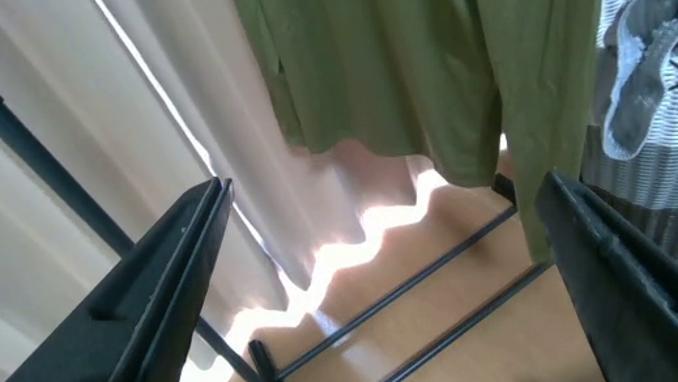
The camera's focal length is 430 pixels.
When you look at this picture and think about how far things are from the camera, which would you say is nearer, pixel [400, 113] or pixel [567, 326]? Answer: pixel [400, 113]
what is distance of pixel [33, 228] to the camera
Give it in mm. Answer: 625
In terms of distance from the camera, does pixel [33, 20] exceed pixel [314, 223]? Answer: nope
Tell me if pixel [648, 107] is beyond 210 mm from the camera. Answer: yep
